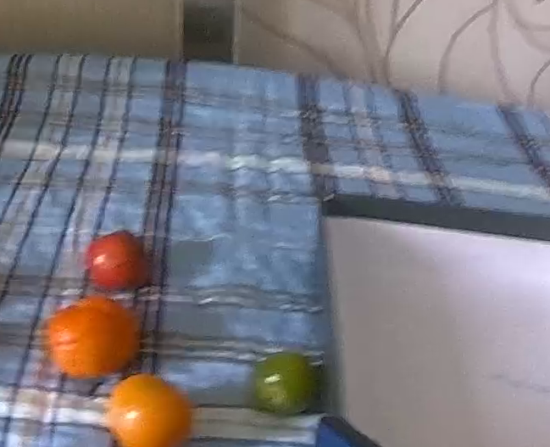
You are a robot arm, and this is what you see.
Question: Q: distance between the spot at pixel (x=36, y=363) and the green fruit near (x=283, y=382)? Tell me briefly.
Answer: Around 112 mm.

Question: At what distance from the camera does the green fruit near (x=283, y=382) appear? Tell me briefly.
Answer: Approximately 251 mm.

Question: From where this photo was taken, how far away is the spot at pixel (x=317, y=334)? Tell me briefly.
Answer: Roughly 300 mm from the viewpoint.

